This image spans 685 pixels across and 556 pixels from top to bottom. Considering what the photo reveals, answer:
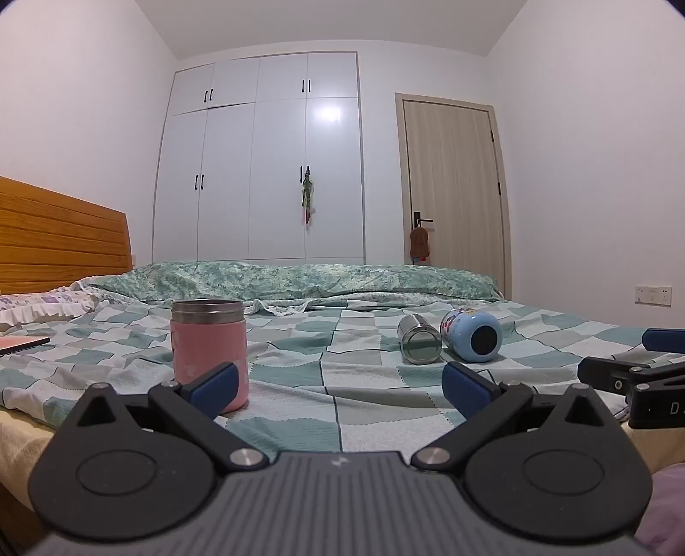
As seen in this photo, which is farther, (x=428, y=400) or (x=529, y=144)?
(x=529, y=144)

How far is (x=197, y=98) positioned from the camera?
7.534ft

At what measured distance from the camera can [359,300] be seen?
1.111 metres

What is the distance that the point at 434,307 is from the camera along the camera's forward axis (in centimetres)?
106.8

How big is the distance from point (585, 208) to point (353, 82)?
6.750 ft

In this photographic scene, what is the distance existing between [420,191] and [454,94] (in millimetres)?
1046

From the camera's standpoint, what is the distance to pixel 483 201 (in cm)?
240.0

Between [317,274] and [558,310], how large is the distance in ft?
5.583

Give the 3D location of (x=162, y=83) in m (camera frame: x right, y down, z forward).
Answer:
(-1.644, -1.833, 2.118)

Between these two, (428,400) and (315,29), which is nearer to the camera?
(428,400)

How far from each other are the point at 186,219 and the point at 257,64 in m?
1.535

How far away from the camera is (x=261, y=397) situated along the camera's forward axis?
1.110ft

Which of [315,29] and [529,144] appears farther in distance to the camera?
[315,29]

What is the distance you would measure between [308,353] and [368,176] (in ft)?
6.791

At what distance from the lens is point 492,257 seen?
241.1 cm

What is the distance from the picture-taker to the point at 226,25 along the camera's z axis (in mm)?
1972

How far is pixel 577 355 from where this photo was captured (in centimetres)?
39.8

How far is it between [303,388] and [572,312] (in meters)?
2.033

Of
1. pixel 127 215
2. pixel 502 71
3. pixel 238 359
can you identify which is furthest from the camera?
pixel 502 71

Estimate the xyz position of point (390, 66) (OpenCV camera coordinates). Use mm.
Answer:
(412, -1958, 2349)

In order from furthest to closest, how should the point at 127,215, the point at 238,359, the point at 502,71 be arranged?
the point at 502,71 > the point at 127,215 > the point at 238,359

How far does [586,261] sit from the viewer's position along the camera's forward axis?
1.547 metres

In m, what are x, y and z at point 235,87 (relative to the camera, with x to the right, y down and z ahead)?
(-0.952, -1.750, 2.304)
